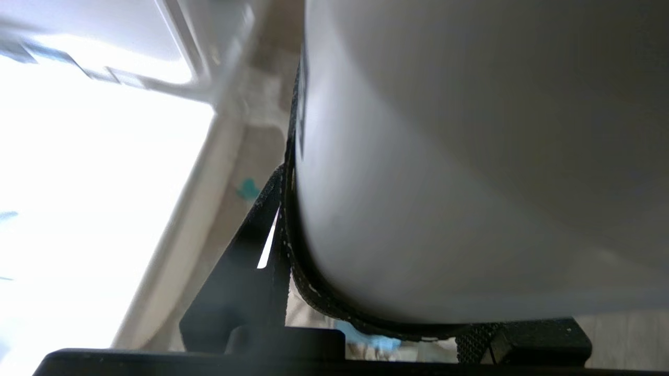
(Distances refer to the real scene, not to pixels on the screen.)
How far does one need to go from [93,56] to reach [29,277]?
0.282 meters

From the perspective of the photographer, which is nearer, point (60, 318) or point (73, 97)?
point (73, 97)

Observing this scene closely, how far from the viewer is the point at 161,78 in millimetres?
241

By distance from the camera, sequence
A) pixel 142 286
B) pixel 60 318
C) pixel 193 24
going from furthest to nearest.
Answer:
pixel 60 318, pixel 142 286, pixel 193 24

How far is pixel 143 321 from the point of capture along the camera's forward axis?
249mm

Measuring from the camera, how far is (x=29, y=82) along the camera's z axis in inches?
9.79

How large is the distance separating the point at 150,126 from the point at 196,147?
37 millimetres

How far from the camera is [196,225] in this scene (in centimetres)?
28.3

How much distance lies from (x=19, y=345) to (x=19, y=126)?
0.766 ft

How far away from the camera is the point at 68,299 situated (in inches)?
13.11

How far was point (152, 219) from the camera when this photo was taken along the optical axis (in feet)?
0.812

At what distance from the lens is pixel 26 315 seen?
0.350 meters

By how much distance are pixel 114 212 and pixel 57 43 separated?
0.120 meters

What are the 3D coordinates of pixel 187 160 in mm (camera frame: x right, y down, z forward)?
(-111, -22, 260)

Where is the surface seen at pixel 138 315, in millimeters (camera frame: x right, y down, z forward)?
(-137, 89, 239)

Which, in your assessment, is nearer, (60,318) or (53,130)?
(53,130)

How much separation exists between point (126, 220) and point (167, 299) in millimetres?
76

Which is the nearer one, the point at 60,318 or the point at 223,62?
the point at 223,62

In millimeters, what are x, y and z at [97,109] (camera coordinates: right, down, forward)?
(-176, -60, 254)

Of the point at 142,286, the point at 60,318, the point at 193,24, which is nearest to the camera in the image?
the point at 193,24

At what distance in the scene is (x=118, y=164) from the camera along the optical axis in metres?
0.251

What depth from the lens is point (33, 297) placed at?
14.06 inches

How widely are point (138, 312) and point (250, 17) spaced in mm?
218
